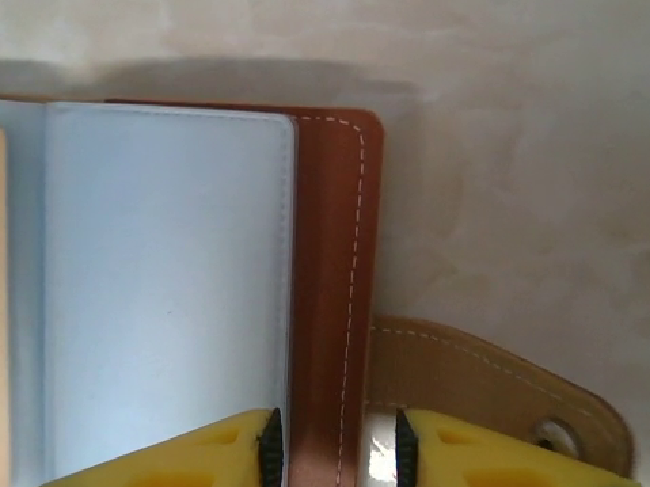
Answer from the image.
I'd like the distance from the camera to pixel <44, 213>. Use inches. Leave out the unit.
4.5
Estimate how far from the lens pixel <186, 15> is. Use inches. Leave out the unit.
4.5
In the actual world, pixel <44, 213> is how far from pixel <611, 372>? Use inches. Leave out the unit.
4.7
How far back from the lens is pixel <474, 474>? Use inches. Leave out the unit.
2.7
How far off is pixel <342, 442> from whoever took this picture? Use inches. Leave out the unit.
4.4
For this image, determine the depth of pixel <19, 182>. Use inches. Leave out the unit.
4.5
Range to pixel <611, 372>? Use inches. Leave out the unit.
4.1
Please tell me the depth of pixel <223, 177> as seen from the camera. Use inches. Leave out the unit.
4.0
